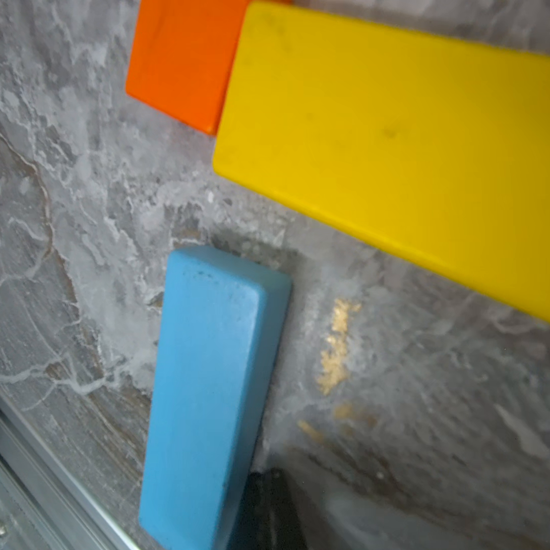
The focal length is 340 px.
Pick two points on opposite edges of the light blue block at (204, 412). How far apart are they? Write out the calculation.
True size ≈ 3.0 cm
Edges: (152, 403), (259, 422)
Size in the image = √((259 − 152)² + (422 − 403)²) = 109 px
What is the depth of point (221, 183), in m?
0.088
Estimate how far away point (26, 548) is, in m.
0.188
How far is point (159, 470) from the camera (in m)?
0.097
